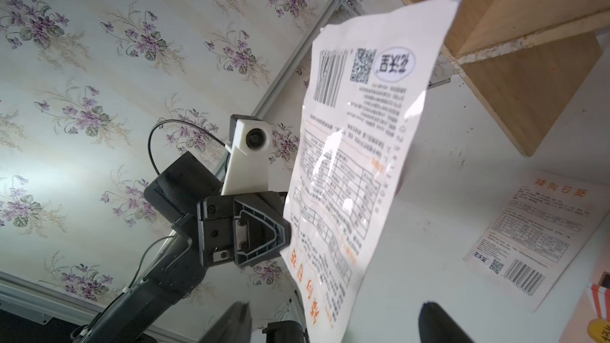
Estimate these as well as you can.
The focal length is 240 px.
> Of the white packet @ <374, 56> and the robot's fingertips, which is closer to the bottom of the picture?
the robot's fingertips
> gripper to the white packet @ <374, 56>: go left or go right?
right
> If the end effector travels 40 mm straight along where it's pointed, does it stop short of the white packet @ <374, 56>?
yes
